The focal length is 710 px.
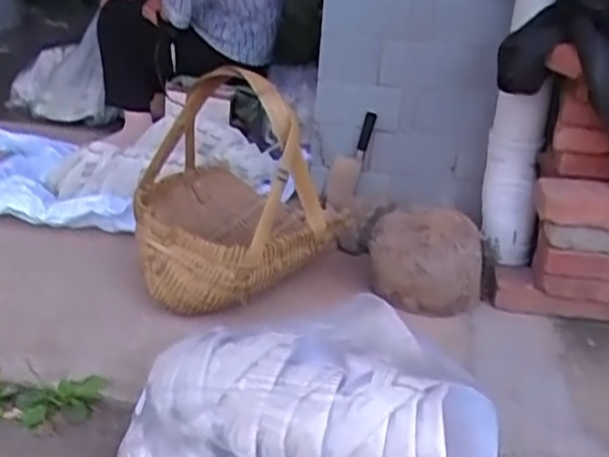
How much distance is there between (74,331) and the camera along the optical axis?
4.312 feet

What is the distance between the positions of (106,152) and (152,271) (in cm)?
45.4

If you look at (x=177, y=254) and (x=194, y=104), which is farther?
(x=194, y=104)

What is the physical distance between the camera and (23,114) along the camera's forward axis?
2.371m

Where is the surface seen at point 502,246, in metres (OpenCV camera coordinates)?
(0.440, 0.039, 1.589)

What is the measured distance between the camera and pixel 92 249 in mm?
1630

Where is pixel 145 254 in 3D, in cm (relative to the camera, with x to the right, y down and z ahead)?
(-30.7, 5.0, 137.4)

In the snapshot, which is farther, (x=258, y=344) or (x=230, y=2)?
(x=230, y=2)

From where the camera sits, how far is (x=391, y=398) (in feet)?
2.728

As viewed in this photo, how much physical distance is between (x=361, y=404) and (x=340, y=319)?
157 mm

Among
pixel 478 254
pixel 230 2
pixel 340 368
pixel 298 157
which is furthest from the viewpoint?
pixel 230 2

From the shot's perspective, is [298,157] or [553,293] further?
[553,293]

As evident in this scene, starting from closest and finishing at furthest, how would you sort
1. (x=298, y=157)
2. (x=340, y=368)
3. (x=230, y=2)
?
(x=340, y=368)
(x=298, y=157)
(x=230, y=2)

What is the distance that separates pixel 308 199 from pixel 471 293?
0.391 m

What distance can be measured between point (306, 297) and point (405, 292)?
231mm

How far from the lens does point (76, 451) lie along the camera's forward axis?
110.7 centimetres

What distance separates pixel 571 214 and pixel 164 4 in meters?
1.132

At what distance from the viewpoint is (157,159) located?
1.526m

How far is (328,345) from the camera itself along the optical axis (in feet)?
3.021

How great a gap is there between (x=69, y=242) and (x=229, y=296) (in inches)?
20.49

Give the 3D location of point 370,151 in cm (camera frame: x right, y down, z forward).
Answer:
(17.2, -20.2, 187.8)

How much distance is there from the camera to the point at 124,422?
1141 millimetres

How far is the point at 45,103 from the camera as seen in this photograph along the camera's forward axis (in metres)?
2.291
